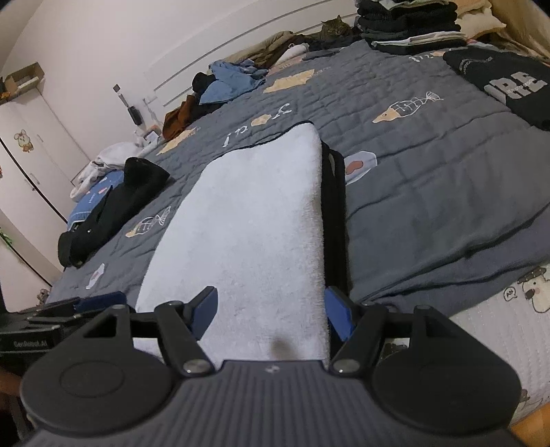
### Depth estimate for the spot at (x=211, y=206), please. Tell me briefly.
It's 29.9 cm away.

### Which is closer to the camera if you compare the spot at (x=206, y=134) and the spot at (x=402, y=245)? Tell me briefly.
The spot at (x=402, y=245) sits closer.

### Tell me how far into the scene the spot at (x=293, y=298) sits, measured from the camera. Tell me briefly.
It's about 18.3 cm away.

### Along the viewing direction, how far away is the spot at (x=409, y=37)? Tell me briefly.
Depth: 51.5 cm.

